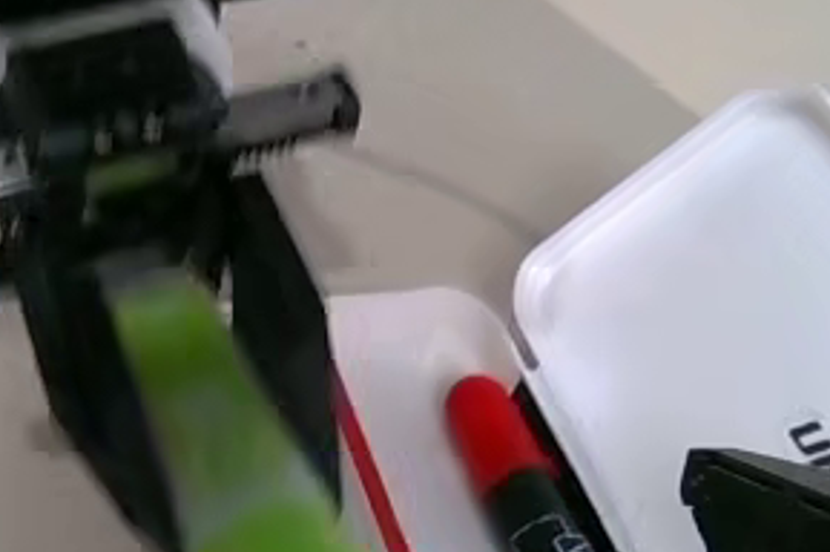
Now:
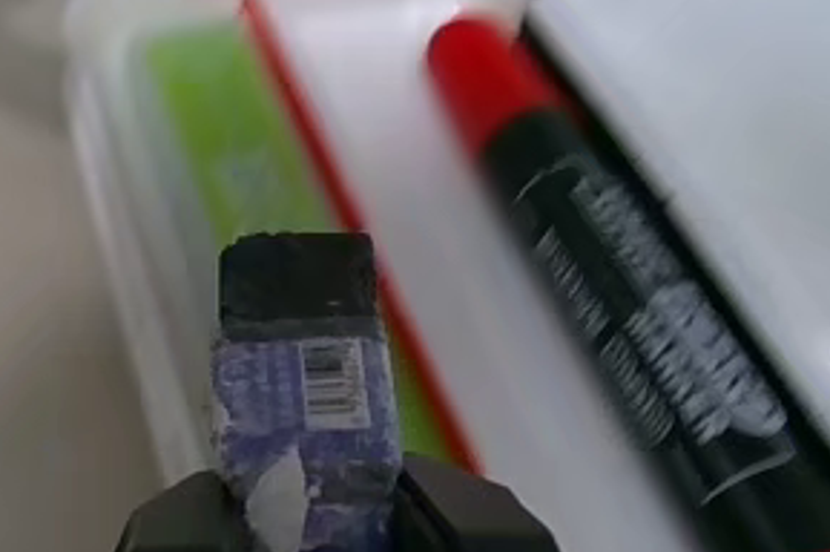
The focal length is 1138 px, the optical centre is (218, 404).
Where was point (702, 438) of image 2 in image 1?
out of view
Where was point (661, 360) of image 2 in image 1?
out of view
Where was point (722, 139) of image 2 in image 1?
[658, 507]
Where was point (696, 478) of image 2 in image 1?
out of view
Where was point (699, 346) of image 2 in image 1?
out of view
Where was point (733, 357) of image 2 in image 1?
out of view
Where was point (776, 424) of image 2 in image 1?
out of view
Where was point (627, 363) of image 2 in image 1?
out of view
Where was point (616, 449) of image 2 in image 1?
out of view
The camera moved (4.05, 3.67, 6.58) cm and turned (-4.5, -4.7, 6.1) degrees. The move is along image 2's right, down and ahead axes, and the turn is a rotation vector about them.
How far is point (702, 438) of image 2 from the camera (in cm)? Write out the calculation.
Same point in image 1: out of view, so can't triangulate
Depth by eye: about 15.8 cm
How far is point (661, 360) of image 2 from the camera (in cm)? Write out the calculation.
Same point in image 1: out of view, so can't triangulate
Depth by eye: about 16.5 cm
